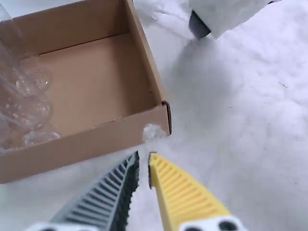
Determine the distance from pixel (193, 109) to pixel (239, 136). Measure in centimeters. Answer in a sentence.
The vector from pixel (193, 109) to pixel (239, 136) has a length of 5.2 centimeters.
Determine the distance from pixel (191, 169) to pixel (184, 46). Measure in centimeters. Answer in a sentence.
The vector from pixel (191, 169) to pixel (184, 46) has a length of 15.1 centimeters.
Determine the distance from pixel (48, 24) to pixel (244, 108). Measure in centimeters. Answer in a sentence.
The vector from pixel (48, 24) to pixel (244, 108) has a length of 23.8 centimeters.
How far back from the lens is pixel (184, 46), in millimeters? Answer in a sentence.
The estimated depth of pixel (184, 46) from the camera is 267 millimeters.
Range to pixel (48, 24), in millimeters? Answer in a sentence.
The distance between the lens and pixel (48, 24) is 252 millimeters.
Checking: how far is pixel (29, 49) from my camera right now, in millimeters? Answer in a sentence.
Along the camera's viewing axis, pixel (29, 49) is 271 millimeters out.
